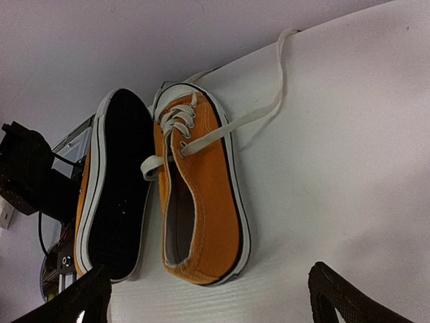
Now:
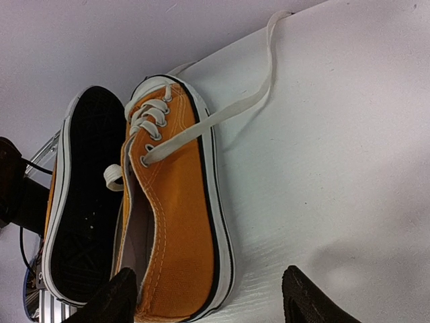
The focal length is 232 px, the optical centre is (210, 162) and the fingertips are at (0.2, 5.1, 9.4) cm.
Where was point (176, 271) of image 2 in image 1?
[214, 236]
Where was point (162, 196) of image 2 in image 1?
[197, 181]
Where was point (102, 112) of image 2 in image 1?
[130, 112]
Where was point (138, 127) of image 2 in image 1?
[172, 127]
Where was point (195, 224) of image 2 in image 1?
[224, 204]
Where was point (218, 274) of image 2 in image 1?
[242, 243]
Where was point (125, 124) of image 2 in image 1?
[153, 124]
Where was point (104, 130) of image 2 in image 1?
[132, 128]
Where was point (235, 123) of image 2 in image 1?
[249, 128]
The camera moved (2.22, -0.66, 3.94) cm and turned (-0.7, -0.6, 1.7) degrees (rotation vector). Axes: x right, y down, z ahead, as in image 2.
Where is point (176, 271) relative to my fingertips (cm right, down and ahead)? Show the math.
Same point in image 1: (214, 236)
Lens distortion: large, but it mostly cancels out here
Corrected for the turn = (214, 236) rotated by (0.7, 0.6, -1.7) degrees = (219, 233)
Parallax in x = 219 - 176 = 43 px
Pixels from centre = 219 - 210 = 9 px
Depth = (focal length · move right - pixels from centre · move ahead) / parallax = (232 · 2.22 - 9 · 3.94) / 43 = (515.04 - 35.46) / 43 = 479.58 / 43 = 11.2 cm
Right of the camera ≈ -1.8 cm
Down from the camera ≈ 5.7 cm
From the fingertips = (right, down, depth) - fingertips = (-1.8, 5.7, 11.2) - (0.2, 5.1, 9.4) = (-2.0, 0.6, 1.8) cm
If I closed now, would that point be between the fingertips? maybe
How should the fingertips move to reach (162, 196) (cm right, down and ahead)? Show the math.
Same point in image 1: (197, 181)
Lens distortion: small
Corrected for the turn = (197, 181) rotated by (0.7, 0.6, -1.7) degrees = (200, 178)
Parallax in x = 200 - 162 = 38 px
Pixels from centre = 200 - 210 = -10 px
Depth = (focal length · move right - pixels from centre · move ahead) / parallax = (232 · 2.22 - (-10) · 3.94) / 38 = (515.04 - (-39.4)) / 38 = 554.44 / 38 = 14.6 cm
Right of the camera = (x - centre x) · depth / focal length = (162 - 210) · 14.6 / 232 = -3.0 cm
Down from the camera = (y - centre y) · depth / focal length = (196 - 162) · 14.6 / 232 = 2.1 cm
From the fingertips = (right, down, depth) - fingertips = (-3.0, 2.1, 14.6) - (0.2, 5.1, 9.4) = (-3.2, -3.0, 5.2) cm
If I closed now, would that point be between the fingertips? no
